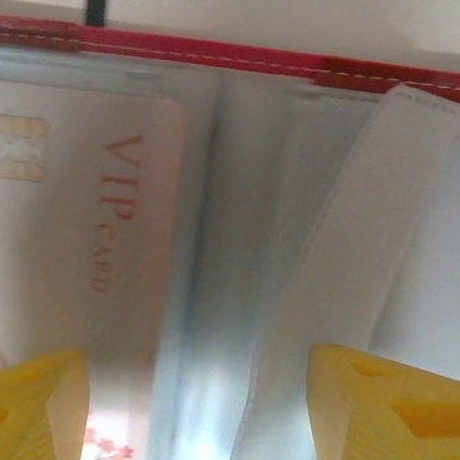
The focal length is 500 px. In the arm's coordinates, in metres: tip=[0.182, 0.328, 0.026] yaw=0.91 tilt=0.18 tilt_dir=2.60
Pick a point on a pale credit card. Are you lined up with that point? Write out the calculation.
Pale credit card: at (24, 197)
Spot straight below the gripper: (197, 348)
Error right in the image ~ -0.031 m
Error up in the image ~ 0.033 m
Image right, in the arm's axes = (cos(yaw), sin(yaw)) = (cos(0.91), sin(0.91)) = (0.614, 0.790)
Image up, in the arm's axes = (-sin(yaw), cos(yaw)) = (-0.790, 0.614)
Move = error right * image right + error up * image up = -0.031 * (0.614, 0.790) + 0.033 * (-0.790, 0.614) = (-0.045, -0.004) m
New position = tip + move = (0.182, 0.328) + (-0.045, -0.004) = (0.137, 0.324) m
Distance to move = sqrt((-0.045)**2 + (-0.004)**2) = 0.045 m
Lined up (within 0.02 m)? 0.045 >= 0.02, so no
